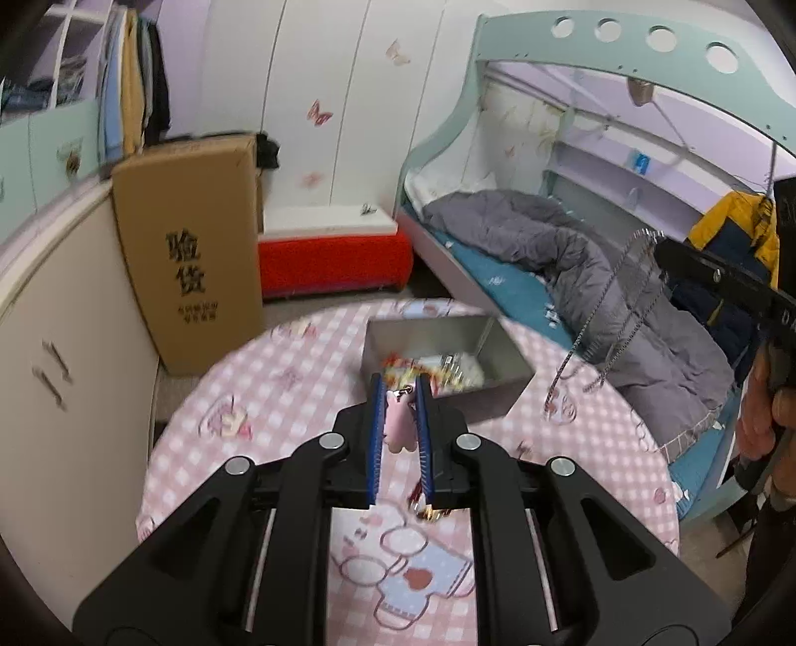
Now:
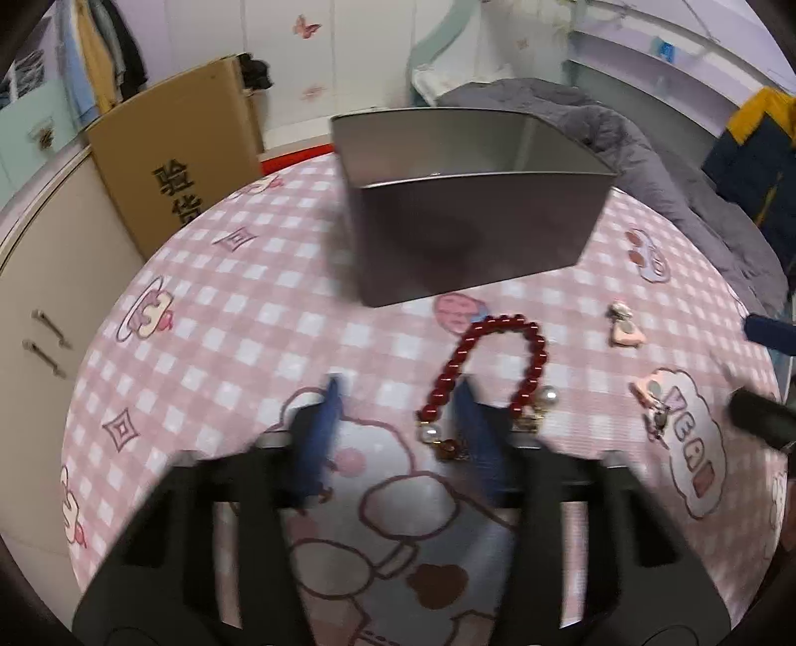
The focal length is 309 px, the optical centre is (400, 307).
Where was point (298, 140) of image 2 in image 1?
[293, 227]
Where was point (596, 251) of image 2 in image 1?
[521, 405]
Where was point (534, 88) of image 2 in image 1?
[513, 201]
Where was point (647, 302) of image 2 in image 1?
[550, 439]
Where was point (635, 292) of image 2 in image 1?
[542, 433]
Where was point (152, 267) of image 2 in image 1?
[219, 381]
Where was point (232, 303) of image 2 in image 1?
[295, 428]
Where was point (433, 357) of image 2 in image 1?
[416, 470]
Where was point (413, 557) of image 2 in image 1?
[406, 564]
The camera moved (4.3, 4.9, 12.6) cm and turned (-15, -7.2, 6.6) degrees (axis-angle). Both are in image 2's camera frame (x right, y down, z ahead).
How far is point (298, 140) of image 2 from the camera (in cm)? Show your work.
In image 1: (293, 227)
Lens distortion: too large to triangulate
Estimated depth ≈ 105.7 cm
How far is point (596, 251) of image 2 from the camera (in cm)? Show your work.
In image 1: (521, 405)
Lens distortion: too large to triangulate
Estimated depth ≈ 18.2 cm
